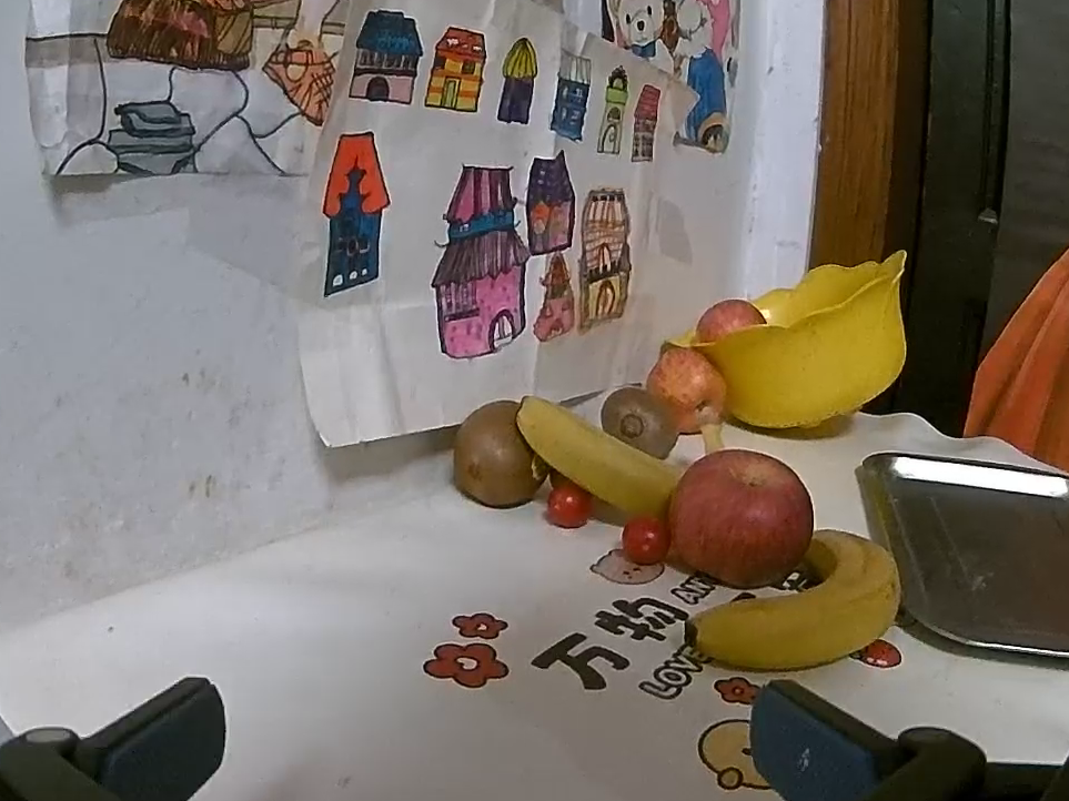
Which should a helper touch first if told to work through the objects from left to right in this photo, the banana at (816,626) or the kiwi at (495,465)?

the kiwi

If the kiwi at (495,465) and the large red apple at (743,510) were packed into a tray keeping their left-to-right order from the photo, which end would the kiwi at (495,465) go in, left or right?

left

A crop window starts centred on the image; to bring it closer to the yellow bowl at (828,345), should it slide right or left?

right

If this photo were printed on thin paper and viewed from the front, which side would the yellow bowl at (828,345) be on, right or left?

right

To drag the banana at (816,626) away from the centre of the photo, which way should it be pulled, left or right?

right

